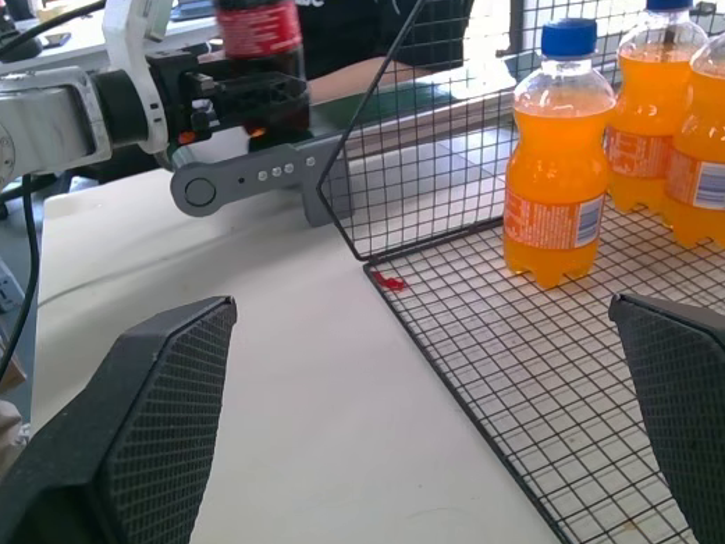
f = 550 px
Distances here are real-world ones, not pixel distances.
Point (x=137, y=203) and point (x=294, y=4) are 0.258m apart.
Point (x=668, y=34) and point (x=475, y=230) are 0.185m apart.
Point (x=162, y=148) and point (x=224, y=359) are 0.336m apart.
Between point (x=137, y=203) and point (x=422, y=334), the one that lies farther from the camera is point (x=137, y=203).
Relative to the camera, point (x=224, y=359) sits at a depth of 0.093m.
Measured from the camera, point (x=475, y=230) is 0.431m away.
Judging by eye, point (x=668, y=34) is 0.362m from the camera.
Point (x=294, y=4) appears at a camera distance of 0.412m.
